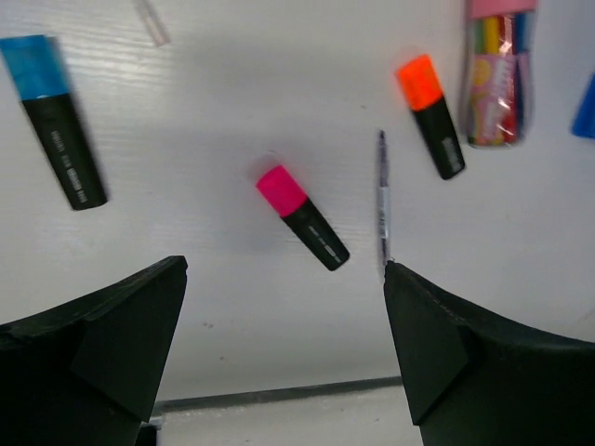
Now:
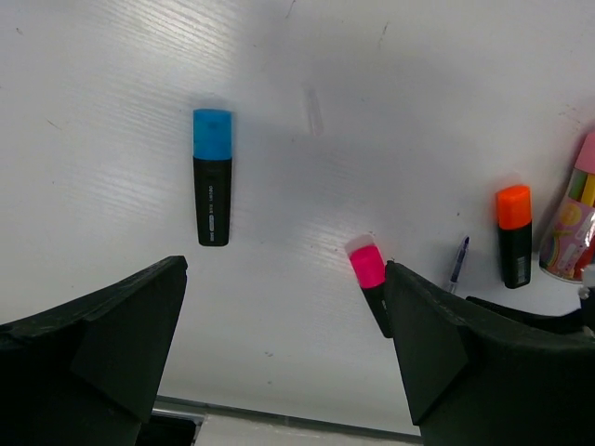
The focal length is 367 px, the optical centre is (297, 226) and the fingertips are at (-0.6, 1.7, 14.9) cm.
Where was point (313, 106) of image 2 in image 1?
[147, 8]
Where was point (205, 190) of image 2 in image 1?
[50, 139]
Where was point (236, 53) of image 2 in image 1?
out of view
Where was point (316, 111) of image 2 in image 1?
[153, 14]
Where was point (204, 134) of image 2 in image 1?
[25, 66]
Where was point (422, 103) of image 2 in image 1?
out of view
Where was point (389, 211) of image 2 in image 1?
[282, 120]
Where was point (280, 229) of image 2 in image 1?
[164, 171]
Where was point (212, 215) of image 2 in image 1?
[72, 168]
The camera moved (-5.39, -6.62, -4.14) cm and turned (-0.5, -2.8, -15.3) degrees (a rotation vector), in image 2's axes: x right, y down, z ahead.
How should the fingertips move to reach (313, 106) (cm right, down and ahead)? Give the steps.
Match in image 1: (147, 8)
Lens distortion: small
Without the rotation = (147, 8) rotated by (0.5, 2.8, 15.3) degrees = (229, -22)
Disparity in y = -22 − 106 = -128 px
Pixels from centre = -22 − 226 = -248 px
Depth = (focal length × move down − pixels from centre × move ahead) ÷ disparity = (367 × (-6.62) − (-248) × (-4.14)) ÷ (-128) = (-2429.54 − 1026.72) ÷ (-128) = -3456.26 ÷ (-128) = 27.0 cm
Right of the camera = (x − centre x) × depth ÷ focal length = (313 − 297) × 27.0 ÷ 367 = 1.2 cm
Down from the camera = (y − centre y) × depth ÷ focal length = (106 − 226) × 27.0 ÷ 367 = -8.8 cm
Offset = (right, down, depth) − fingertips = (1.2, -8.8, 27.0) − (-0.6, 1.7, 14.9) = (1.8, -10.5, 12.1) cm
Between the fingers? no
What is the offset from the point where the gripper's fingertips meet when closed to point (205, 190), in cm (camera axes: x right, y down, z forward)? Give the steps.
Match in image 1: (50, 139)
Lens distortion: small
Without the rotation = (50, 139) rotated by (0.5, 2.8, 15.3) degrees = (105, 80)
Disparity in y = 80 − 190 = -110 px
Pixels from centre = 80 − 226 = -146 px
Depth = (focal length × move down − pixels from centre × move ahead) ÷ disparity = (367 × (-6.62) − (-146) × (-4.14)) ÷ (-110) = (-2429.54 − 604.44) ÷ (-110) = -3033.98 ÷ (-110) = 27.6 cm
Right of the camera = (x − centre x) × depth ÷ focal length = (205 − 297) × 27.6 ÷ 367 = -6.9 cm
Down from the camera = (y − centre y) × depth ÷ focal length = (190 − 226) × 27.6 ÷ 367 = -2.7 cm
Offset = (right, down, depth) − fingertips = (-6.9, -2.7, 27.6) − (-0.6, 1.7, 14.9) = (-6.3, -4.4, 12.7) cm
Between the fingers? no
